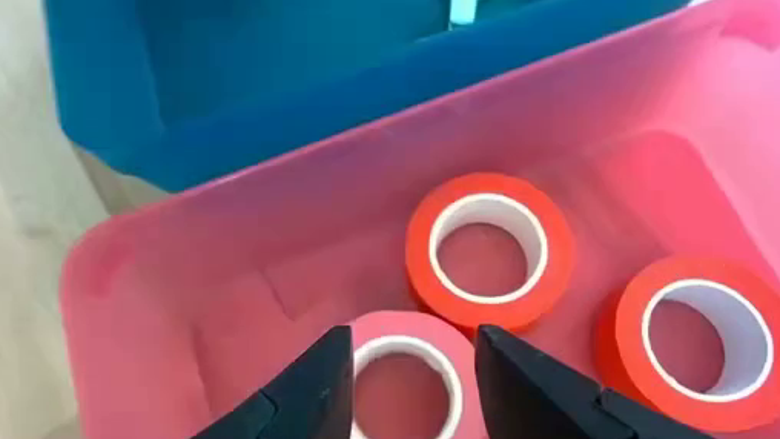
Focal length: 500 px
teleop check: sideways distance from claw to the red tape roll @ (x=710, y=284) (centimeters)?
For the red tape roll @ (x=710, y=284): 10.7 cm right.
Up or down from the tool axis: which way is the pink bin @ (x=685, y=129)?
To aim directly at the pink bin @ (x=685, y=129), the end effector must shift, in its own frame, up.
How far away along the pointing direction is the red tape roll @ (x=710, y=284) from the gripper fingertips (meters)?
That'd be 0.067 m.
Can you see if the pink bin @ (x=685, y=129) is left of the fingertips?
no
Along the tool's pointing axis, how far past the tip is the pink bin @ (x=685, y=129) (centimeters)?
13.0 cm more.
